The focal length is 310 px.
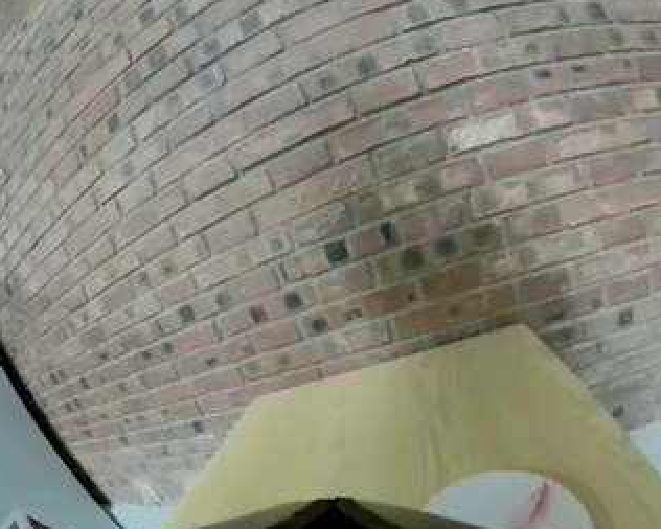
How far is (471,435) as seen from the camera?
1.037ft

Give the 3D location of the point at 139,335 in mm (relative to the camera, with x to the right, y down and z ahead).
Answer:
(-502, 166, 733)

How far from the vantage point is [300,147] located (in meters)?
0.583

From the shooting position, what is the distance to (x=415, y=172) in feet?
1.821

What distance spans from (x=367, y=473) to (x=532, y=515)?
19.7cm

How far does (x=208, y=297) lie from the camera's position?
26.52 inches

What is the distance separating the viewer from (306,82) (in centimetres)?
56.0

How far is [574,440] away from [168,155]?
818 millimetres

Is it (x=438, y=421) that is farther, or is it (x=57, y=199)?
(x=57, y=199)

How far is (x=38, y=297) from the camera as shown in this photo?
0.793 meters

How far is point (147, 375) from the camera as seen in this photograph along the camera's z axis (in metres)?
0.755

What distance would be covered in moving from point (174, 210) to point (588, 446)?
787 mm

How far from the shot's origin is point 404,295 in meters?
0.594

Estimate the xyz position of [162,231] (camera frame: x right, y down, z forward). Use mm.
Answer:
(-371, -86, 665)

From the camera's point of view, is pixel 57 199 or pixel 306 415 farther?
pixel 57 199

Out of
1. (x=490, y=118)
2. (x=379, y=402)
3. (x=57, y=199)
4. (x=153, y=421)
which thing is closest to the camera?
(x=379, y=402)

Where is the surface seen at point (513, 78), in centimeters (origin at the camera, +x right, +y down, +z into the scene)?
(31.1, -34.0, 49.3)

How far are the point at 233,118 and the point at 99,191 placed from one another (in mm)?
387

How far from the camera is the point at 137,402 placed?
2.579 feet

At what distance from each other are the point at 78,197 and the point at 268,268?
21.75 inches

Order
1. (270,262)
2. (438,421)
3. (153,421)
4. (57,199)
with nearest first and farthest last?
(438,421) < (270,262) < (57,199) < (153,421)

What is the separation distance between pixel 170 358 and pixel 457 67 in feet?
2.881

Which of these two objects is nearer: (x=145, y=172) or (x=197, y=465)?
(x=145, y=172)
